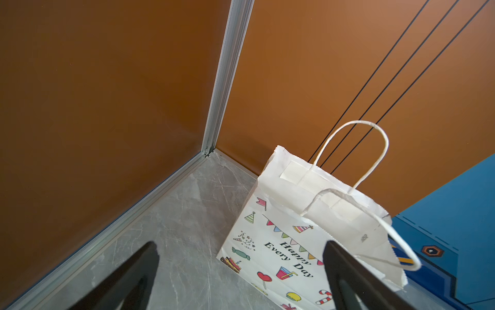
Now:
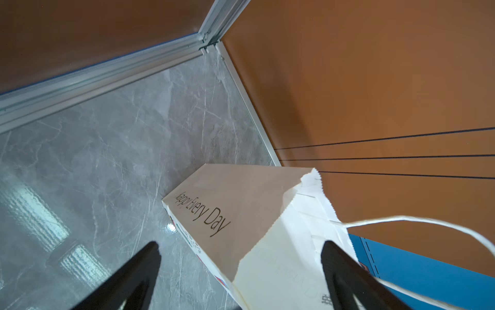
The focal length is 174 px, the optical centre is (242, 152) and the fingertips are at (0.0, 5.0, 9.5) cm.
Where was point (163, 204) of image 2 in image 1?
[218, 260]
